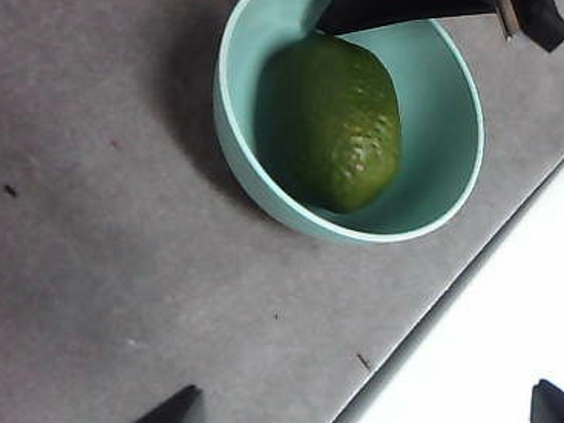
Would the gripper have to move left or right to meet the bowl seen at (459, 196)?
Going by the photo, right.
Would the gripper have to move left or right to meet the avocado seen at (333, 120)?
Going by the photo, left.
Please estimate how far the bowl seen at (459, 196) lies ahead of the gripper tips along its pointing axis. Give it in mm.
About 165 millimetres along the axis.
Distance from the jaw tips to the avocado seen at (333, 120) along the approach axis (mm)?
172 millimetres or so.
